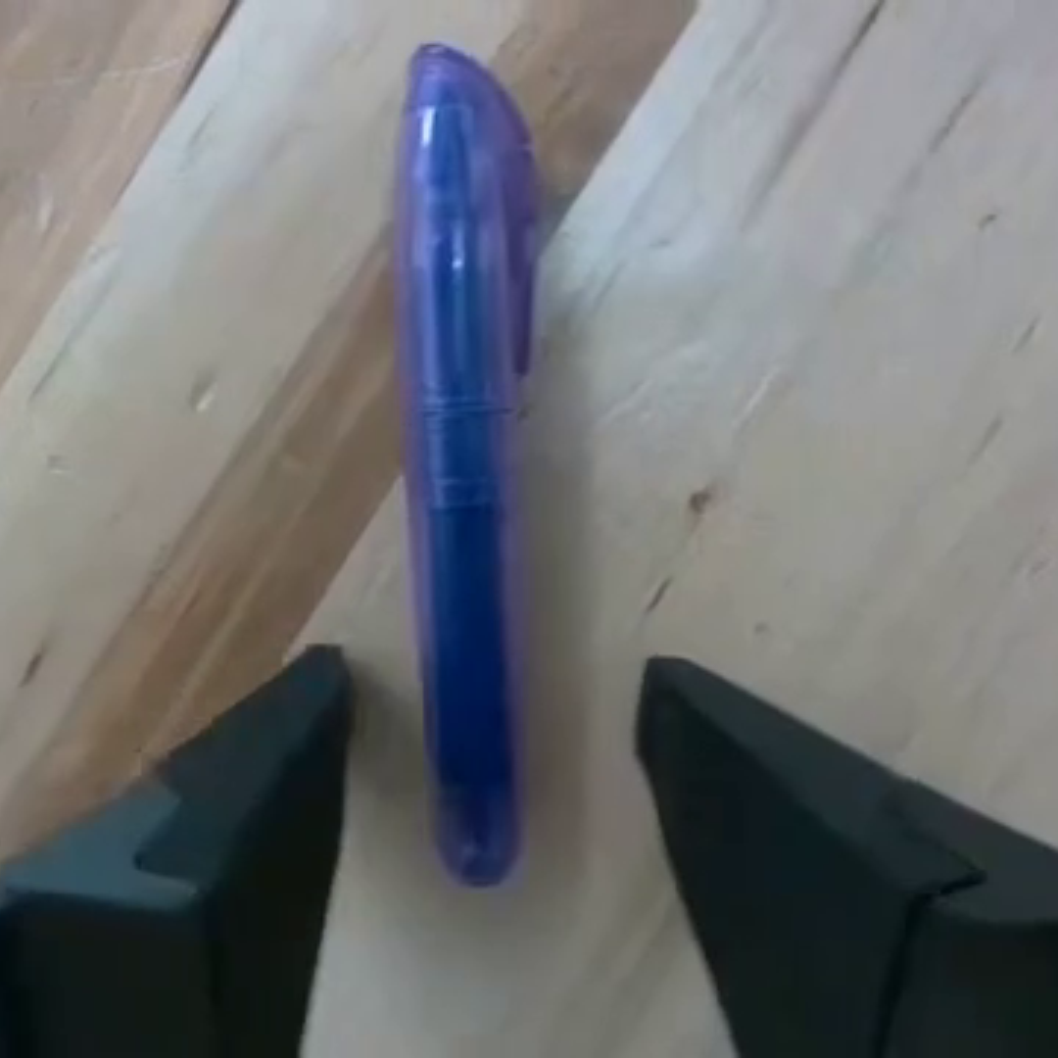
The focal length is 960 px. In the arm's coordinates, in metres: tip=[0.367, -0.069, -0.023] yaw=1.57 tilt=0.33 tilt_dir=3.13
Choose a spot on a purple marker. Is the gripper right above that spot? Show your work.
Purple marker: at (465, 442)
Going straight down, the gripper lands at: (517, 703)
Error right in the picture ~ -0.007 m
Error up in the picture ~ 0.027 m
Picture right, in the arm's axes = (cos(yaw), sin(yaw)) = (cos(1.57), sin(1.57)) = (0.001, 1.000)
Picture up, in the arm's axes = (-sin(yaw), cos(yaw)) = (-1.000, 0.001)
Move = error right * picture right + error up * picture up = -0.007 * (0.001, 1.000) + 0.027 * (-1.000, 0.001) = (-0.027, -0.007) m
Target = tip + move = (0.367, -0.069) + (-0.027, -0.007) = (0.340, -0.076) m
Distance to move = sqrt((-0.027)**2 + (-0.007)**2) = 0.028 m
Lined up (within 0.02 m)? 0.028 >= 0.02, so no
